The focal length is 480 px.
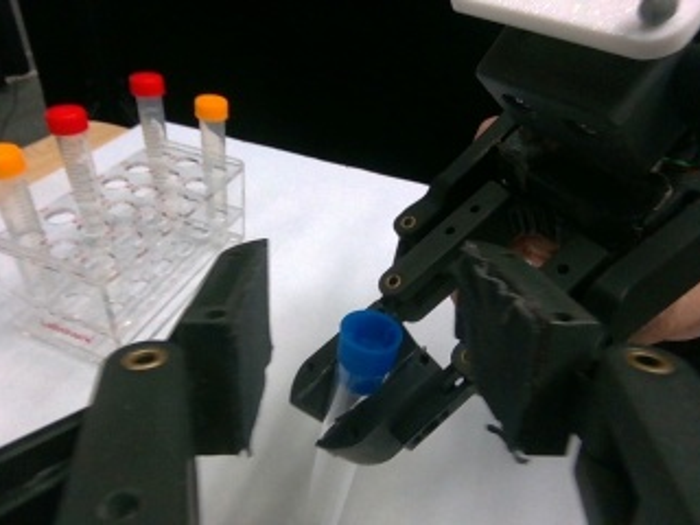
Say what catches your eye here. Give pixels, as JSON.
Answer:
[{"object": "clear rack", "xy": [121, 263]}]

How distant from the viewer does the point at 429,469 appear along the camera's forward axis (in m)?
0.26

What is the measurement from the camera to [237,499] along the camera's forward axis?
228mm

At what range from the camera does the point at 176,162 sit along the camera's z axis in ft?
1.12

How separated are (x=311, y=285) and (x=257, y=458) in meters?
0.14

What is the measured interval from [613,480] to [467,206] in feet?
0.35

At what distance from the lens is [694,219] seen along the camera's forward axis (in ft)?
0.39

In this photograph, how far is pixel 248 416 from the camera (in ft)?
0.28

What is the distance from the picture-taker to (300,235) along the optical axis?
0.41 meters

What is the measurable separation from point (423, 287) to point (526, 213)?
0.137 feet

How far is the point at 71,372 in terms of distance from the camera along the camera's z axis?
27.0 cm

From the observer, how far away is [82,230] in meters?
0.27

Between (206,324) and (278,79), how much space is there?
99.7cm

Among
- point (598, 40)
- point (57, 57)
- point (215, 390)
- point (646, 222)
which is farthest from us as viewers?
point (57, 57)

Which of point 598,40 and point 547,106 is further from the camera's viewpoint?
point 547,106

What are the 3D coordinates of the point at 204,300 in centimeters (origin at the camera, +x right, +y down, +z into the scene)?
(-2.5, 0.7, 8.1)

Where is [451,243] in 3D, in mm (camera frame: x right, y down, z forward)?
(33, -6, 156)

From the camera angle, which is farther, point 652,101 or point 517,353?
point 652,101
